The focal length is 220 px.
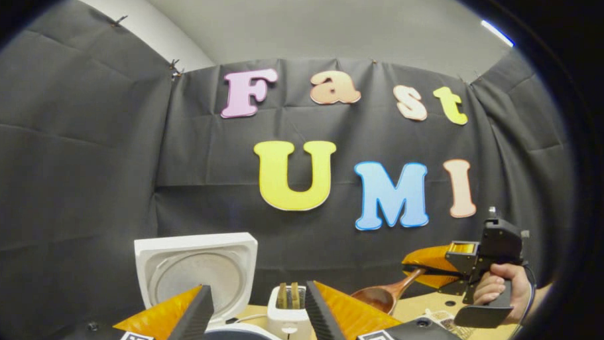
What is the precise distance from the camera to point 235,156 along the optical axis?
0.961 m

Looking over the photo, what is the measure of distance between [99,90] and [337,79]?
1.152 metres

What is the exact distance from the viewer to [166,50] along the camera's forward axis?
1.470 metres

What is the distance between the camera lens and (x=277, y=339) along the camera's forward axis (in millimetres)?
363

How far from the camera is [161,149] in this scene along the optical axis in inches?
37.75

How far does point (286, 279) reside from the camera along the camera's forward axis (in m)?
0.827

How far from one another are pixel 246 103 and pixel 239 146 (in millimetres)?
277

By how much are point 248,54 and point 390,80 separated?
213.3cm

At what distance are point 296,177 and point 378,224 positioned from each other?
1.425ft

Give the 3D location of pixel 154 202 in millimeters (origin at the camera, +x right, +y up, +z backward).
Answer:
(-732, -172, -858)

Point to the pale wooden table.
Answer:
[429, 303]

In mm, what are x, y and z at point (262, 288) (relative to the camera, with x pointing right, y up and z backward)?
(-154, -608, -812)

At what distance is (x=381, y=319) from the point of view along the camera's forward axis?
8.3 cm

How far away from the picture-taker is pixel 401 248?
0.840m

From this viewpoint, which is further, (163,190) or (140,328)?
(163,190)

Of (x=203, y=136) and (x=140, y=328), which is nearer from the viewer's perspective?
(x=140, y=328)

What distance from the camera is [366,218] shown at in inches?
34.50
